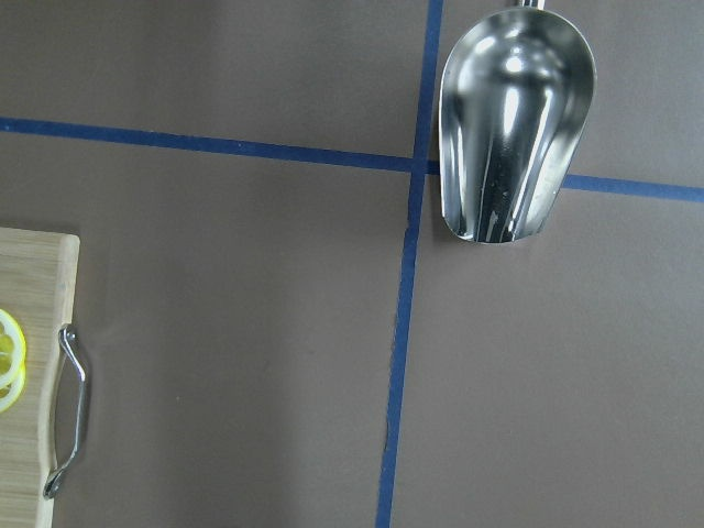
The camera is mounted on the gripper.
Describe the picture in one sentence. A shiny metal scoop and part of a wooden board with a metal handle lie on a grey-brown surface crossed by blue lines.
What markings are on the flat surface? Crossing blue lines
Looking at this photo, what's the depth of pixel 393,256? 13.9 in
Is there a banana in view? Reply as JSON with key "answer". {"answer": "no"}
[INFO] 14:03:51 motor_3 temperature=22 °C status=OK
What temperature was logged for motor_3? The logged temperature for motor_3 was 22 °C.
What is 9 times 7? 63
